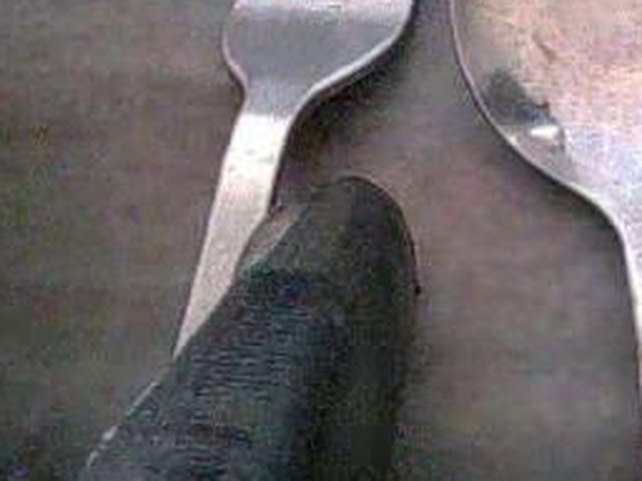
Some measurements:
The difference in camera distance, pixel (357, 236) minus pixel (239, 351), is 2.2 cm.
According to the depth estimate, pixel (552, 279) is 10.0 cm from the camera.
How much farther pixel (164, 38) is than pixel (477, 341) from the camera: 2.6 cm.
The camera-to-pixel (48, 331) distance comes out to 10.9 cm.
